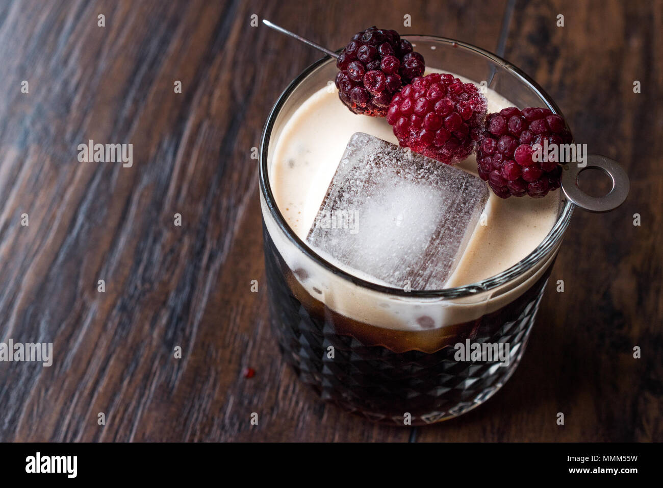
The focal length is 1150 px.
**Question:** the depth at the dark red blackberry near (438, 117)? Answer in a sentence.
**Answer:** The camera is 31.0 cm from the dark red blackberry near (438, 117).

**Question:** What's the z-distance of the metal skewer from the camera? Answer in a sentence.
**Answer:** The camera is 33.3 cm from the metal skewer.

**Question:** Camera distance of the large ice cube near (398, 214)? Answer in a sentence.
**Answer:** I'd say 31.8 cm.

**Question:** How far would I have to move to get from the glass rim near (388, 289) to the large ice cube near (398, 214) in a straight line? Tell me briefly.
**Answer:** Looks like 2.9 cm.

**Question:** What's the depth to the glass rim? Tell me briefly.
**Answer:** About 29.7 cm from the camera.

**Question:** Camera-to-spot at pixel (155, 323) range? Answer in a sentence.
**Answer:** I'd say 39.1 cm.

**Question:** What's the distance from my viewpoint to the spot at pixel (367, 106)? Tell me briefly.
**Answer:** 32.8 cm.

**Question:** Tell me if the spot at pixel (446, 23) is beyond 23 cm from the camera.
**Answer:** Yes

